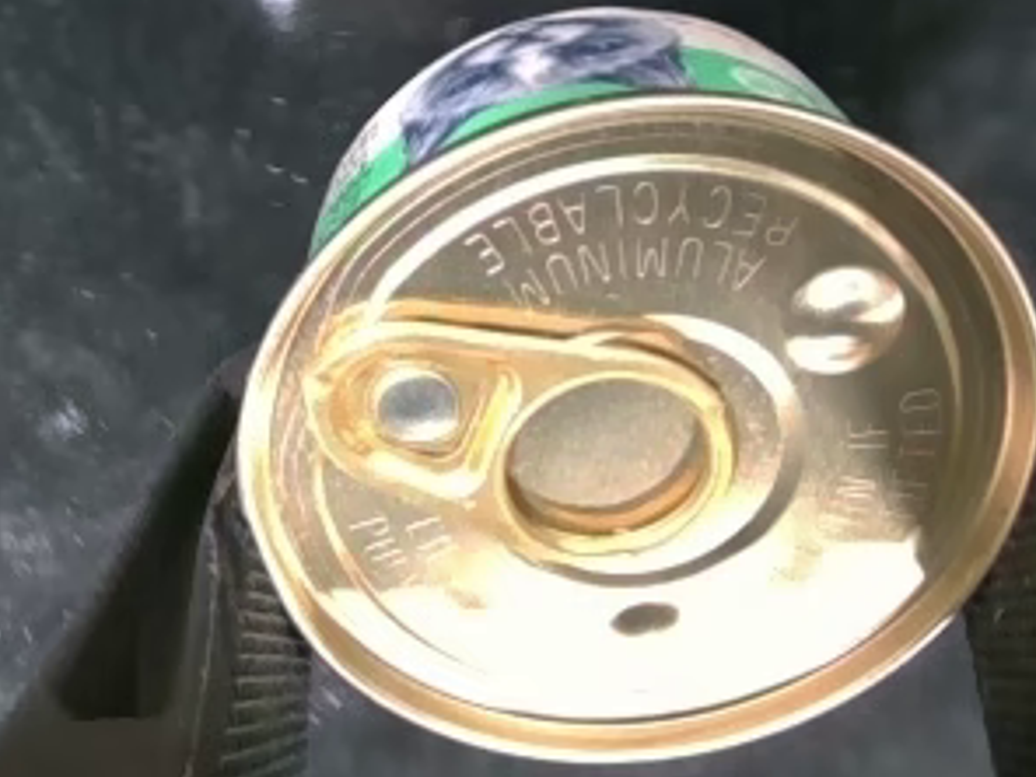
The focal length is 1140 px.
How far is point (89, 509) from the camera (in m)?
0.127
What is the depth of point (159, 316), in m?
0.121
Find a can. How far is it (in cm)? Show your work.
Position in the image: (649, 414)
Opposite edges: (425, 723), (835, 109)
Apparent size = √((835 - 425)² + (723 - 109)²) = 738 px
Real size ≈ 6.4 cm
Distance = focal length × real size / apparent size = 1140 × 6.4 / 738 = 9.9 cm
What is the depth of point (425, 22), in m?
0.116
